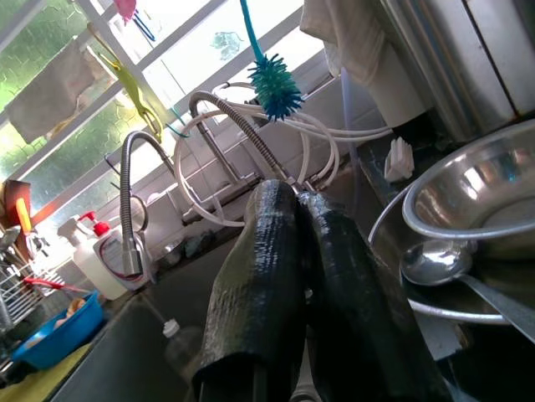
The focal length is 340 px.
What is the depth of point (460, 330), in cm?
16.3
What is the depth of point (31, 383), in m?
0.556
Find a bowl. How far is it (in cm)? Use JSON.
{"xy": [60, 341], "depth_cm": 56.9}
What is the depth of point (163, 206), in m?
0.706
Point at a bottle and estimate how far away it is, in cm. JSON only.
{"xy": [86, 260], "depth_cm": 72.5}
